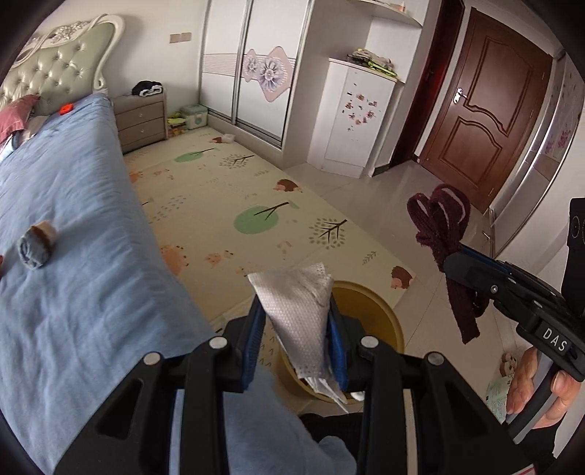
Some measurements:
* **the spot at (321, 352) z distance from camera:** 3.6 inches
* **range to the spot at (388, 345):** 2.9 inches
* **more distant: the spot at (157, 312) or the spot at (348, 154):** the spot at (348, 154)
